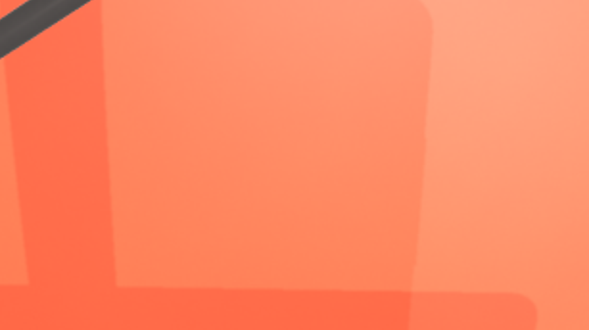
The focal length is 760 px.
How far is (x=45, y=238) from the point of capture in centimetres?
13.5

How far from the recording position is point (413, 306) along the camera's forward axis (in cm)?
14.0

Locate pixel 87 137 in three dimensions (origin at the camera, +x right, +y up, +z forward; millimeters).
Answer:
(-35, 5, 127)

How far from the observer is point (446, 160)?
0.129m

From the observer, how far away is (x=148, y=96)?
125 millimetres

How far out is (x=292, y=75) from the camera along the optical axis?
12.4 centimetres

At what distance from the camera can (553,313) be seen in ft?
0.460

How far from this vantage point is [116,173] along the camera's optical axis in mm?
130

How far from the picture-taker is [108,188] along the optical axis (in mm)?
131

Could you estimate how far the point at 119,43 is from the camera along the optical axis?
122 mm
